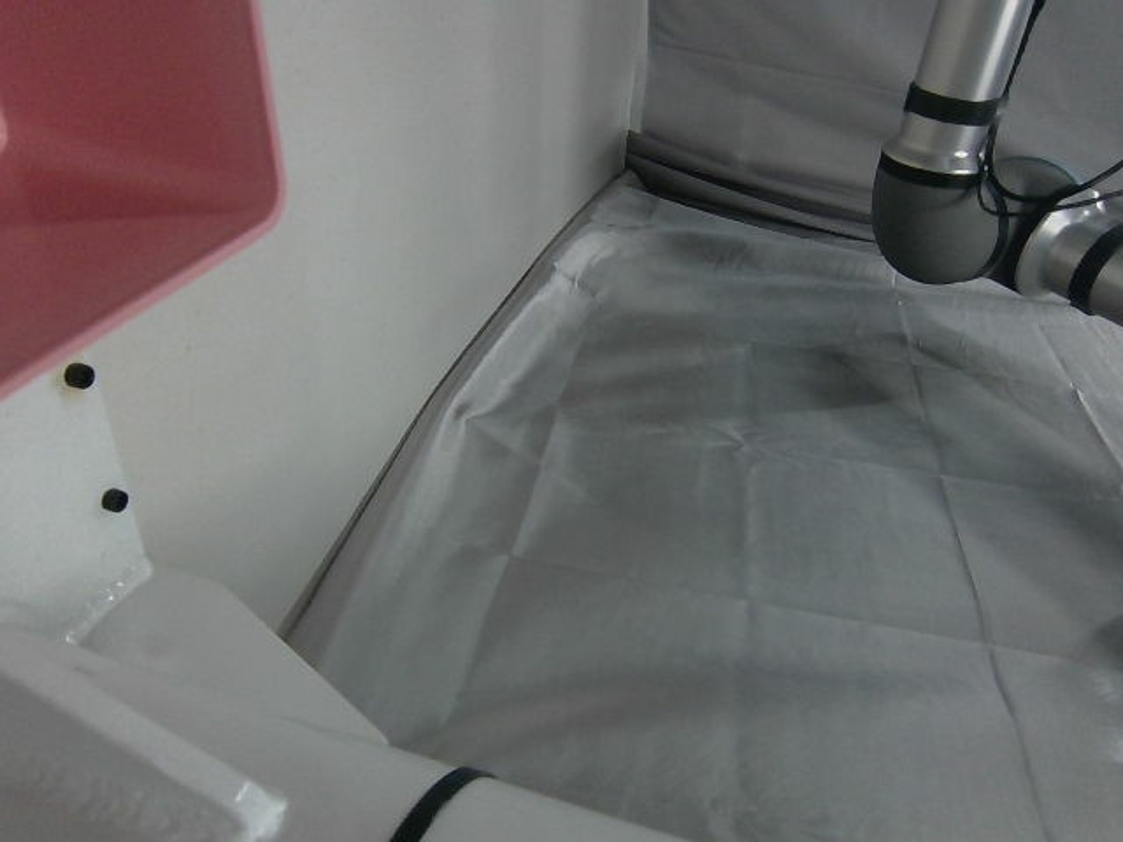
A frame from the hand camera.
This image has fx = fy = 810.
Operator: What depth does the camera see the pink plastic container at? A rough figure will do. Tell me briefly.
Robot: Along the camera's viewing axis, the pink plastic container is 0.27 metres out.
